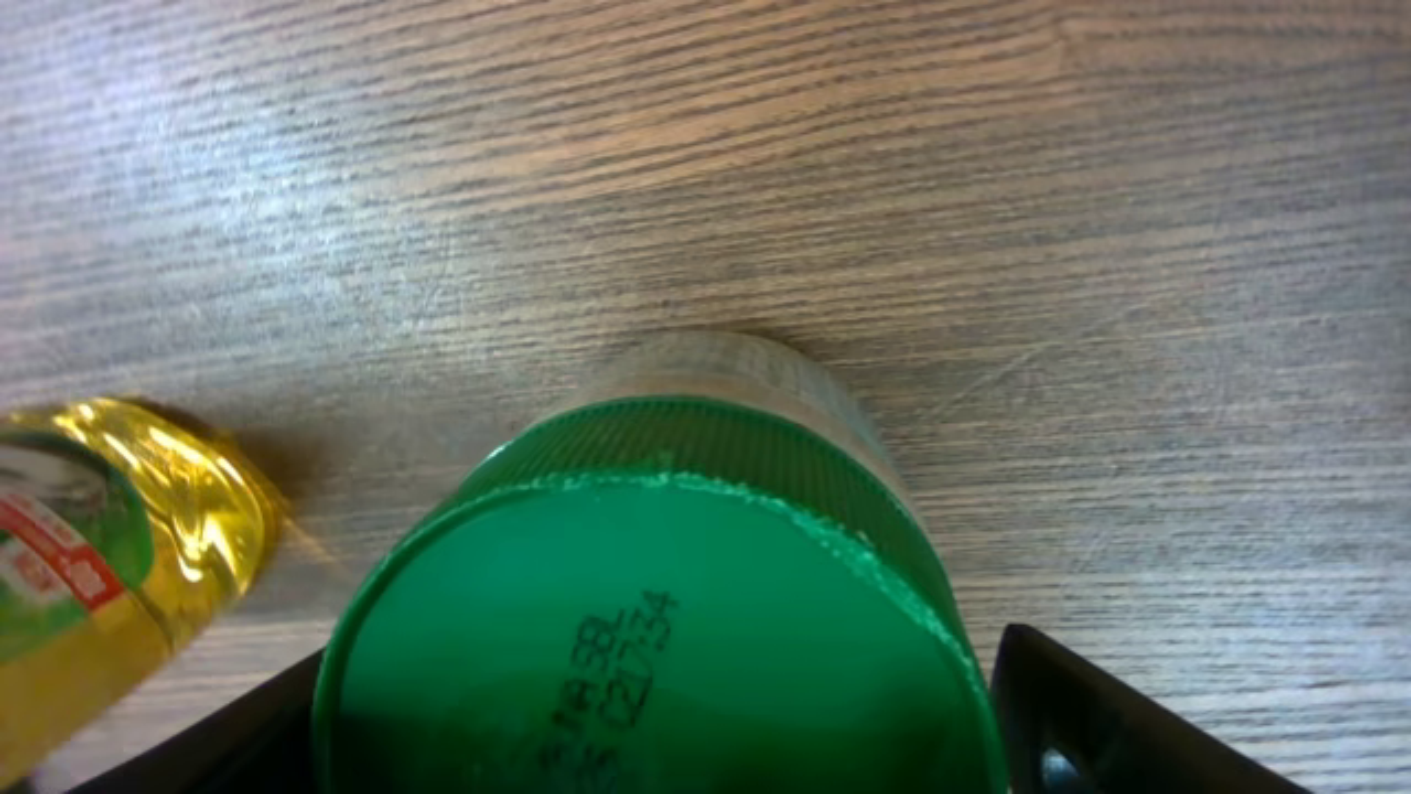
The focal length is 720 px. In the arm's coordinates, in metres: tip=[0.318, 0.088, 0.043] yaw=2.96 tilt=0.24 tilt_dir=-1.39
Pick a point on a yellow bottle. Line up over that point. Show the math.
Yellow bottle: pixel (139, 508)
Where the gripper would land: (721, 510)
Offset right in the image ≈ -0.110 m
Offset up in the image ≈ 0.004 m
Image right, in the arm's axes = (cos(yaw), sin(yaw)) = (cos(2.96), sin(2.96)) = (-0.984, 0.181)
Image up, in the arm's axes = (-sin(yaw), cos(yaw)) = (-0.181, -0.984)
Move = offset right × image right + offset up × image up = -0.110 × (-0.984, 0.181) + 0.004 × (-0.181, -0.984) = (0.108, -0.024) m
Goal = tip + move = (0.318, 0.088) + (0.108, -0.024) = (0.426, 0.064) m
Distance to move = √(0.108² + (-0.024)²) = 0.111 m
Lined up before moving (within 0.02 m)? 0.111 ≥ 0.02, so no
